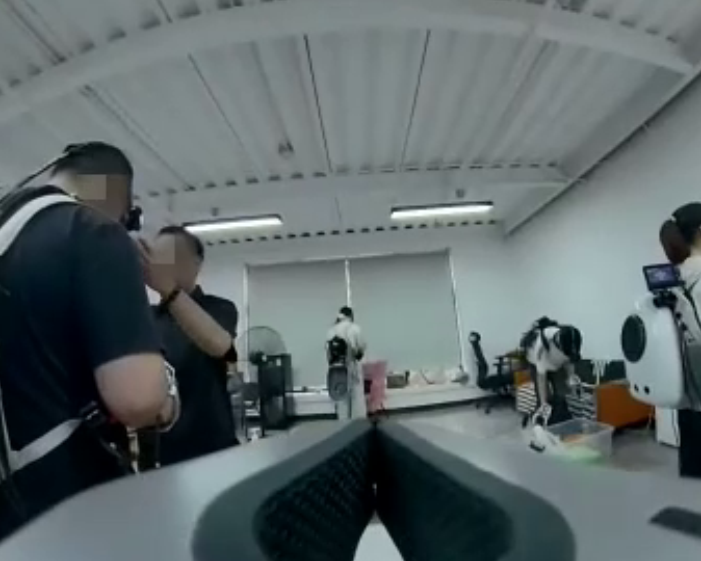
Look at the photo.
> how far is the spot at (381, 391) from the ribbed ceiling at (321, 52) in real life
Roughly is fine. Don't use digits.
thirteen feet
> Measure the spot at (506, 429) to the spot at (406, 67), straight line. Roughly is fine. Don't use digits.
twelve feet
> Please tell me the depth of the ribbed ceiling at (321, 52) as seen from the camera. Roughly is fine. Don't use digits.
five feet
> Compare the spot at (508, 391) with the spot at (429, 146): which one is closer to the camera?
the spot at (429, 146)
> What's the depth of the spot at (406, 67) in this frame? Roughly is fine. Don't use digits.
six feet
> Guess how far the spot at (506, 429) is from the lens. Roughly is fine. Don't use digits.
ten feet
